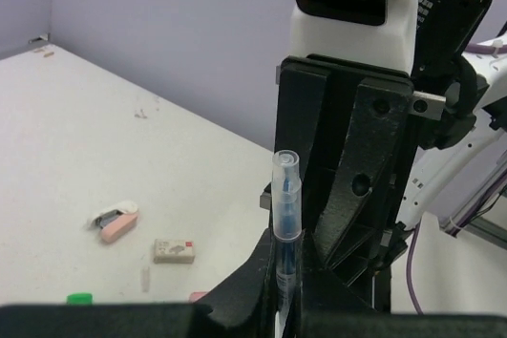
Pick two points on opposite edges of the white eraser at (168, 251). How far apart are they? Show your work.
Physical size ≈ 5.3 cm
Opposite edges: (154, 251), (193, 251)
Size in pixels = 193 - 154 = 39 px
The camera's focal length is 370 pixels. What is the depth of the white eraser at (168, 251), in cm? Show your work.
Depth = focal length · physical size / size in pixels = 370 · 5.3 / 39 = 50.3 cm
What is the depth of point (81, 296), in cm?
42.4
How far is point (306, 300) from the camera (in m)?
0.08
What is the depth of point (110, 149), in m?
0.64
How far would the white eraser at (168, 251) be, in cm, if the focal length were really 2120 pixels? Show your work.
Depth = focal length · physical size / size in pixels = 2120 · 5.3 / 39 = 288.1 cm
